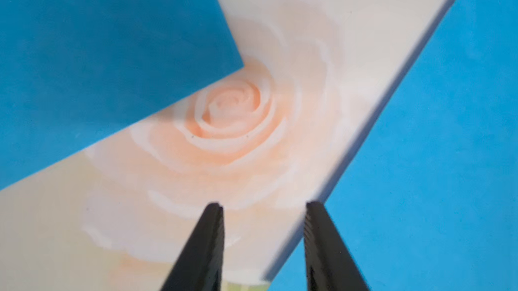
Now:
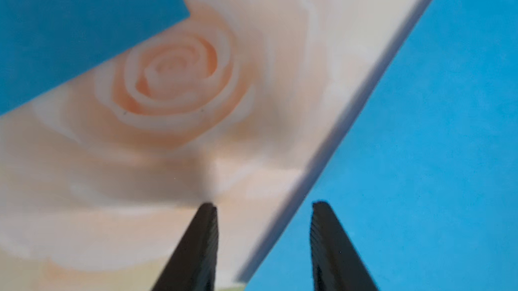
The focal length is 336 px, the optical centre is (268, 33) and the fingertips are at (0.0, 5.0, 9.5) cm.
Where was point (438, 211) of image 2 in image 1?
[428, 226]
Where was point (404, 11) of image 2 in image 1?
[397, 65]
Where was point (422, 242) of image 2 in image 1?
[415, 253]
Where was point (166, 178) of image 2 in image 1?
[217, 189]
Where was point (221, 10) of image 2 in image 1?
[265, 62]
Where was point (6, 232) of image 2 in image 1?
[98, 226]
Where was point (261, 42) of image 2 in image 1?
[292, 86]
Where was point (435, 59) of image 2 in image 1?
[422, 101]
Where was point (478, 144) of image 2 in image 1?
[458, 171]
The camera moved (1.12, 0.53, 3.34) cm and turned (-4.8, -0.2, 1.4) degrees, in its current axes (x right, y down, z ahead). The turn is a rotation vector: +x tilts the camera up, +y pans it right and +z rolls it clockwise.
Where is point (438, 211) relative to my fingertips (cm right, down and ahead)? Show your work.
Match in image 1: (428, 226)
Lens distortion: small, but non-square pixels can throw off triangulation
Depth by eye ≈ 12.8 cm
Right of the camera ≈ 6.5 cm
Down from the camera ≈ 6.4 cm
Offset = (right, down, depth) − fingertips = (6.5, 6.4, 12.8) − (0.0, 5.0, 9.5) = (6.5, 1.4, 3.3) cm
Between the fingers? no
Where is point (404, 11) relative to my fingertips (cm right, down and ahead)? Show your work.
Match in image 1: (397, 65)
Lens distortion: small, but non-square pixels can throw off triangulation
Depth by eye ≈ 9.8 cm
Right of the camera = (x − centre x) × depth ÷ focal length = (404 − 268) × 9.8 ÷ 336 = 4.0 cm
Down from the camera = (y − centre y) × depth ÷ focal length = (11 − 33) × 9.8 ÷ 336 = -0.6 cm
Offset = (right, down, depth) − fingertips = (4.0, -0.6, 9.8) − (0.0, 5.0, 9.5) = (4.0, -5.6, 0.3) cm
Between the fingers? no
